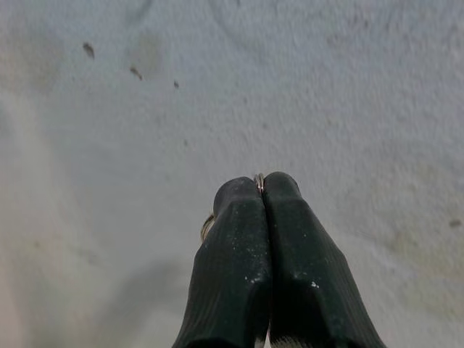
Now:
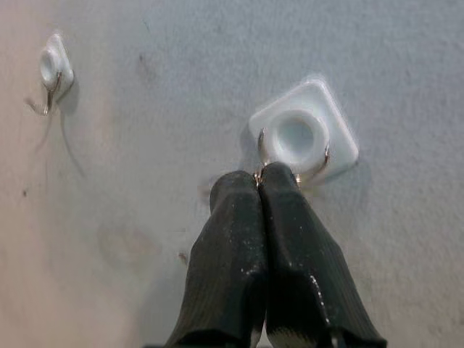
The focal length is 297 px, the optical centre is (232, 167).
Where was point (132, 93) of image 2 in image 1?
out of view
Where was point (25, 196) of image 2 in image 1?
out of view
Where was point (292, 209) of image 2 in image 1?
on the gripper
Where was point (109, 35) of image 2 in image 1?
out of view
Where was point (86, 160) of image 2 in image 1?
out of view
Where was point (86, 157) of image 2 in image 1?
out of view
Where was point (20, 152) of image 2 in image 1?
out of view
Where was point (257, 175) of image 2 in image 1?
moved
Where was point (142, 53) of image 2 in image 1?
out of view
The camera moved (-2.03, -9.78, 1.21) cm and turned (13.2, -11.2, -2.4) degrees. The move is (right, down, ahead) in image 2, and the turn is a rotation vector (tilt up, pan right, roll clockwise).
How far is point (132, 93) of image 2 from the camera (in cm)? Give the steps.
In image 1: out of view, so can't triangulate
Depth ~ 19.7 cm
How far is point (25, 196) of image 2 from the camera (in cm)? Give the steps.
In image 1: out of view, so can't triangulate
Depth ~ 33.4 cm
